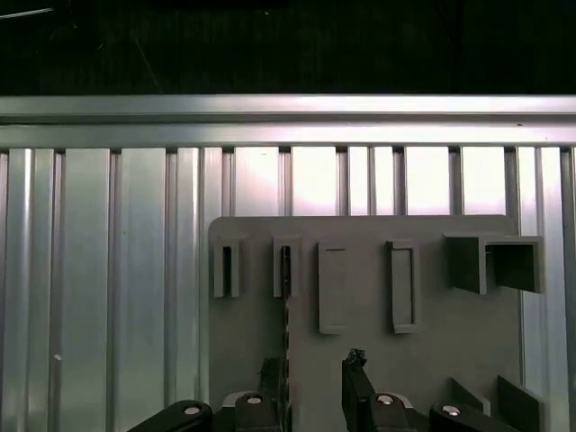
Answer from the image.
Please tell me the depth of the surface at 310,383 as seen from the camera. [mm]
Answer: 236 mm, roughly.
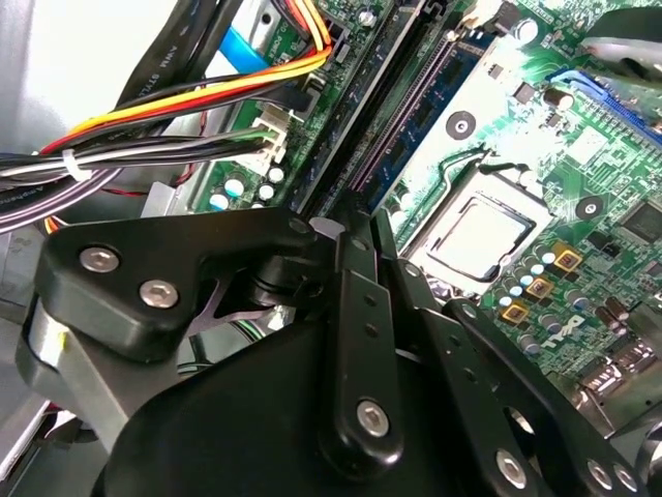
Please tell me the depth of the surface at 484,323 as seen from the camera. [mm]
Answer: 120 mm, roughly.
